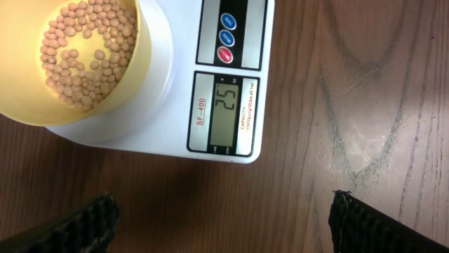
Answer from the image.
Q1. What move in the plane normal to the approach direction makes the tool tip face the pale yellow bowl located at (30, 105) head-on?
A1. About 0.135 m left and 0.017 m up.

Q2. So if I just push forward from here, do I pass within 0.05 m of the scale located at (191, 117)? Reply YES or NO.
A2. YES

Q3. Along the gripper's forward direction, how far do the fingertips have left to the scale located at (191, 117)?
A3. 0.108 m forward.

